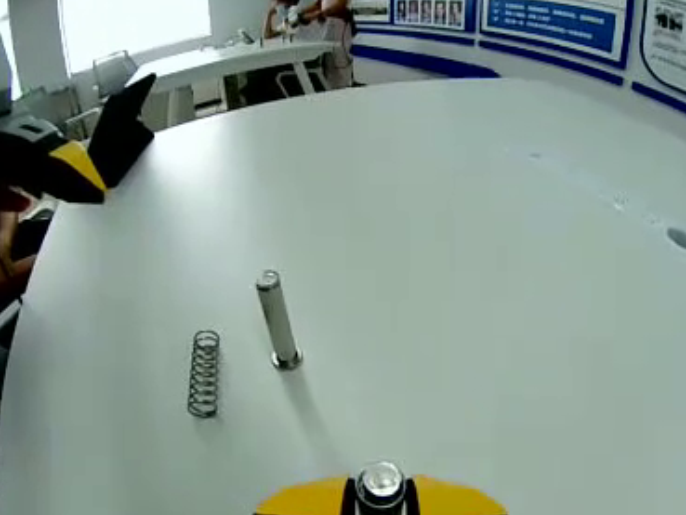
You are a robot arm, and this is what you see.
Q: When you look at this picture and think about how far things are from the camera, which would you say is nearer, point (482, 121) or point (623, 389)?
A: point (623, 389)
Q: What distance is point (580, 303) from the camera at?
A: 228 mm
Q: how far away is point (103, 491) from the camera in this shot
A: 143 mm
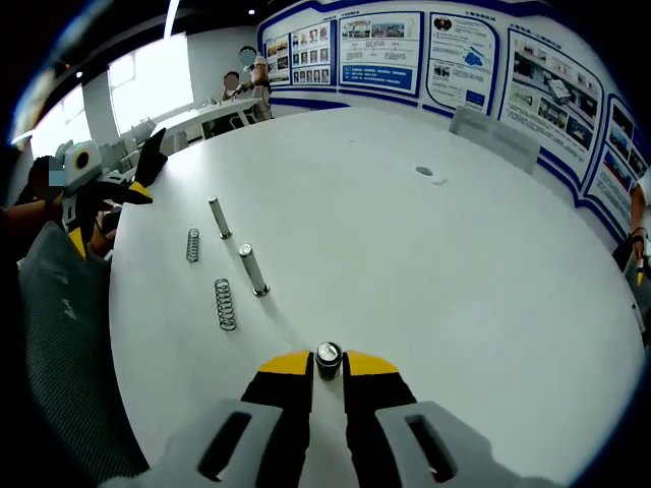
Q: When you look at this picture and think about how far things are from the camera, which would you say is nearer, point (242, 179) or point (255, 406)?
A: point (255, 406)
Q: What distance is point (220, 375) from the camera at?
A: 140 mm
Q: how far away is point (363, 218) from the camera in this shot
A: 281 mm
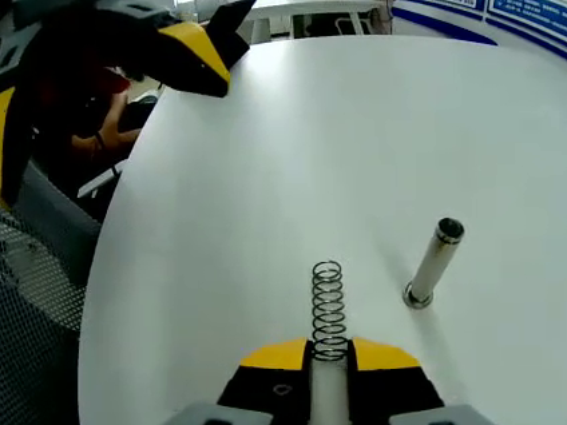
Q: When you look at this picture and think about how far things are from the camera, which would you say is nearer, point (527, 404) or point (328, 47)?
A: point (527, 404)
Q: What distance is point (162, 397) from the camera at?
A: 113 mm
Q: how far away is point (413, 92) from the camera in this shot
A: 308 mm
